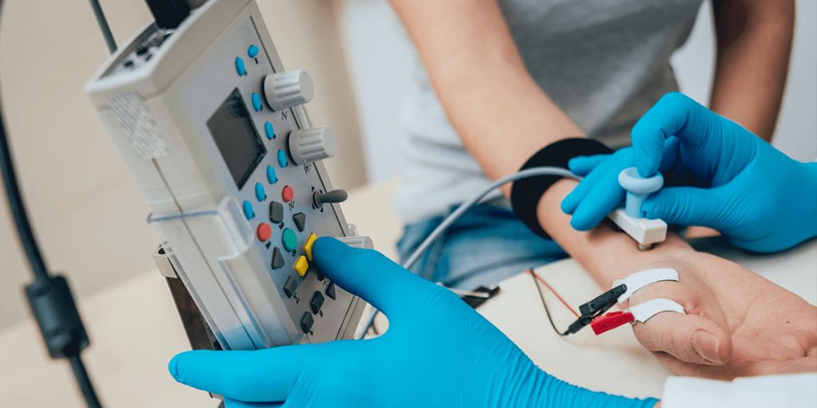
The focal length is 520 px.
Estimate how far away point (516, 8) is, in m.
0.60
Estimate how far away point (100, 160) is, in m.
0.77
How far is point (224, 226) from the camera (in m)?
0.27
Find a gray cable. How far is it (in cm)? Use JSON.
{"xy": [459, 213], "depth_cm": 46.4}
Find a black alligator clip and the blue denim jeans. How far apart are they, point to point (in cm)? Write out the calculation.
Black alligator clip: at (597, 307), depth ≈ 36.3 cm
Blue denim jeans: at (477, 247), depth ≈ 57.1 cm
Difference across the image ≈ 6.1 cm
Depth difference = 57.1 − 36.3 = 20.8 cm
Distance = √(difference across the image² + depth difference²) = √(6.1² + 20.8²) = 21.7 cm
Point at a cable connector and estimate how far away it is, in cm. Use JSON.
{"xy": [57, 316], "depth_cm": 21.9}
